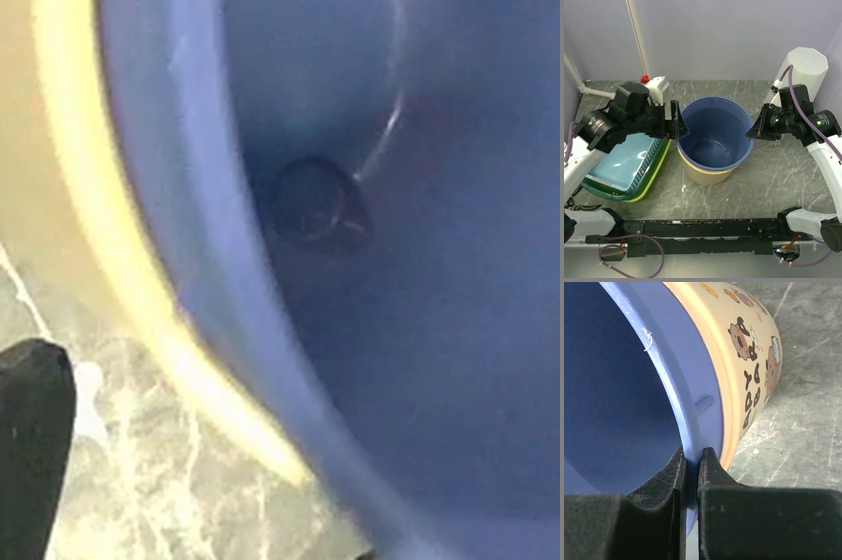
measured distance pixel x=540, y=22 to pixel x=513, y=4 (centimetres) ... 1.2
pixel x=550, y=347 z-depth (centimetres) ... 30.0
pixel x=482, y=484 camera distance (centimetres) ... 25.2
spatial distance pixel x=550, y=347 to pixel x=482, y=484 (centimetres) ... 6.2
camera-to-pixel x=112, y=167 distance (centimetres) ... 17.5
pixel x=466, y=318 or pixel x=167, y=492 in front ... pixel x=466, y=318
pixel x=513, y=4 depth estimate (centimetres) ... 34.7
